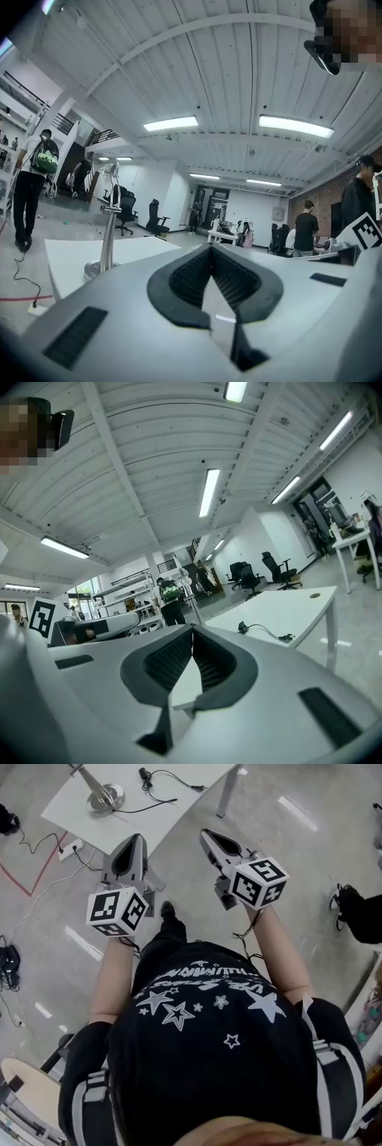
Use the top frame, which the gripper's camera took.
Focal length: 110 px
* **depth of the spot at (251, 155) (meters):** 2.701
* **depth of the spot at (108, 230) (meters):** 0.320
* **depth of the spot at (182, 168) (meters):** 4.641
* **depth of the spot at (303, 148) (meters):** 1.572
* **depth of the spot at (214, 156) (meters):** 3.442
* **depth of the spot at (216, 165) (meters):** 4.009
